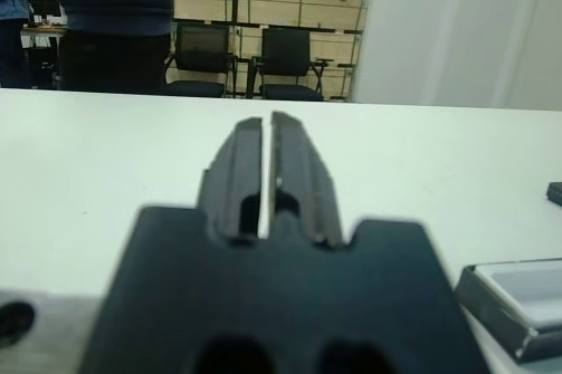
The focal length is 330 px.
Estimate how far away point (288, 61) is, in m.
3.183
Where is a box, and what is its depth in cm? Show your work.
Location: (553, 307)
Edge pixels: (544, 261), (551, 357)
Apparent size = √((551 - 544)² + (357 - 261)²) = 96 px
Real size ≈ 6.0 cm
Distance = focal length × real size / apparent size = 330 × 6.0 / 96 = 20.6 cm
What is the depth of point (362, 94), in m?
3.235
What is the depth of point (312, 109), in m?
0.651
